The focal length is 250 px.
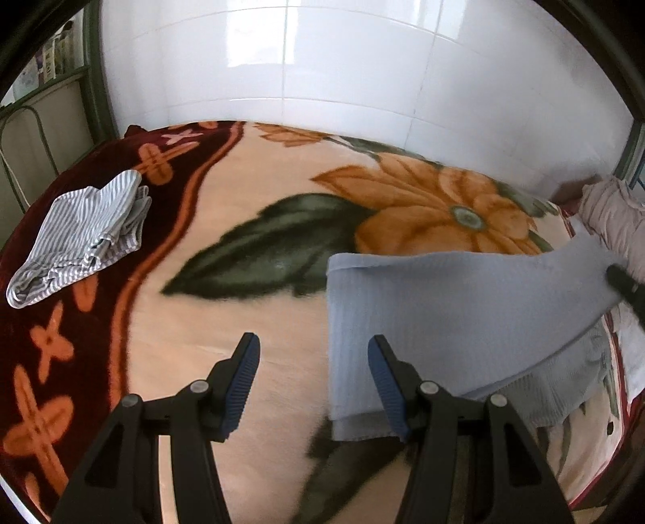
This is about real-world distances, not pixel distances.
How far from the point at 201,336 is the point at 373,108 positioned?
592 millimetres

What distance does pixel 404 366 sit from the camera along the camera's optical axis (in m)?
0.090

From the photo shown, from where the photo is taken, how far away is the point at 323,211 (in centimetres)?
31.3

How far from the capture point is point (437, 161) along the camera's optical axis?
22.83 inches

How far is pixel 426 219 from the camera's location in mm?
327

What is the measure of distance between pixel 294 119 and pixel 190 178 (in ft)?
1.082

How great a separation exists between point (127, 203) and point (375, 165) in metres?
0.409

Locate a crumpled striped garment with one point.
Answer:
[81,234]

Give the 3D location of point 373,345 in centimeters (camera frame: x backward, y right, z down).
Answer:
(-11.2, 2.9, 3.3)

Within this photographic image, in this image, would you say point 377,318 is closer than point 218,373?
No

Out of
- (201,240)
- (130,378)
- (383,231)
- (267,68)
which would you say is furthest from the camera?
(267,68)

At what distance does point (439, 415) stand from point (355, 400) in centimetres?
12.2

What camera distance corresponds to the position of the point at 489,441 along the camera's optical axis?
4.7 centimetres

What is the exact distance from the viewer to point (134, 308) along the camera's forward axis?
7.88 inches

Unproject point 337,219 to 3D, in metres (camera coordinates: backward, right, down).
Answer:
(-0.305, 0.031, -0.070)

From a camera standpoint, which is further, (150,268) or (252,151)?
(252,151)

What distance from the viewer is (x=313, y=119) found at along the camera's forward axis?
20.52 inches

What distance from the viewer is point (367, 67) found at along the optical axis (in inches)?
15.76
